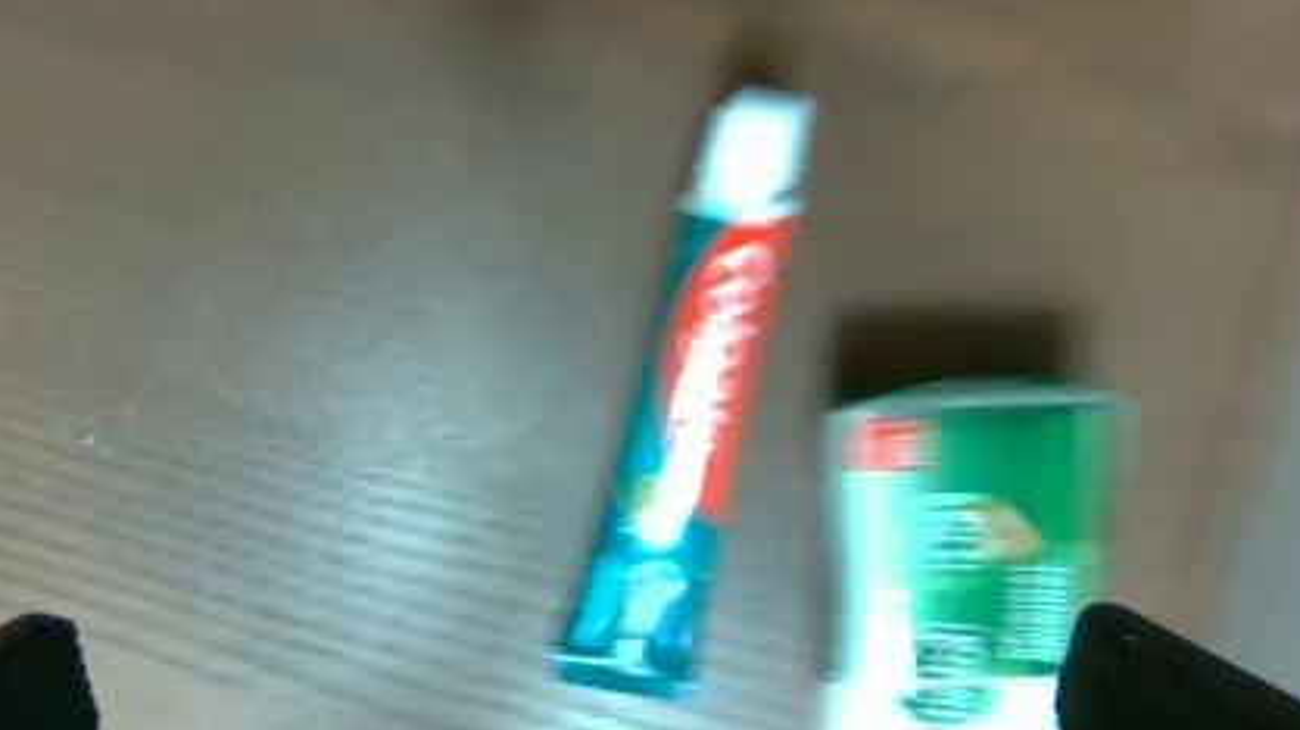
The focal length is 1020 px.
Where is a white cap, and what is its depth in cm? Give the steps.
Pixel: (746, 166)
Edges: (701, 144), (802, 163)
Size in pixels = √((802 − 701)² + (163 − 144)²) = 103 px
Real size ≈ 2.1 cm
Distance from the camera = focal length × real size / size in pixels = 1020 × 2.1 / 103 = 20.8 cm
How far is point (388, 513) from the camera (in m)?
0.248
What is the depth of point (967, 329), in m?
0.233
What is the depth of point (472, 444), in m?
0.243
